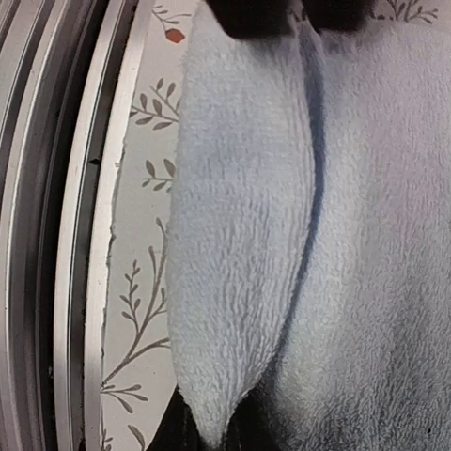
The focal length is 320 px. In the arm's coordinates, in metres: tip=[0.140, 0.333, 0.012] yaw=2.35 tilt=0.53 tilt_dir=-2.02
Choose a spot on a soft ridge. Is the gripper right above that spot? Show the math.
Soft ridge: at (235, 235)
Going straight down, the gripper lands at: (212, 387)
Gap right in the picture: about 0.009 m
Gap up in the picture: about 0.049 m
Picture right, in the arm's axes = (cos(yaw), sin(yaw)) = (cos(2.35), sin(2.35)) = (-0.703, 0.711)
Picture up, in the arm's axes = (-sin(yaw), cos(yaw)) = (-0.711, -0.703)
Move = gap right * picture right + gap up * picture up = 0.009 * (-0.703, 0.711) + 0.049 * (-0.711, -0.703) = (-0.041, -0.028) m
Target = tip + move = (0.140, 0.333) + (-0.041, -0.028) = (0.099, 0.305) m
Distance to move = sqrt((-0.041)^2 + (-0.028)^2) = 0.050 m
Lined up (within 0.02 m)? 0.050 >= 0.02, so no
